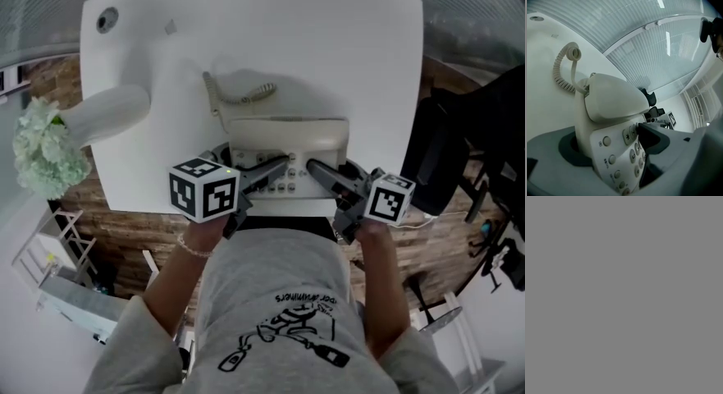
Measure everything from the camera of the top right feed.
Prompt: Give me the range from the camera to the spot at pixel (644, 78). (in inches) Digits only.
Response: 27.8

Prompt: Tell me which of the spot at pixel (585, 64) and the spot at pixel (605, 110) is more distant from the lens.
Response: spot at pixel (585, 64)

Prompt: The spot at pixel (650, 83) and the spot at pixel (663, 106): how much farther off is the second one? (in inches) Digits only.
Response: 68.1

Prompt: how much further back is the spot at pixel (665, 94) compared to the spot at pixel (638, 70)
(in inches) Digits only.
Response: 43.6

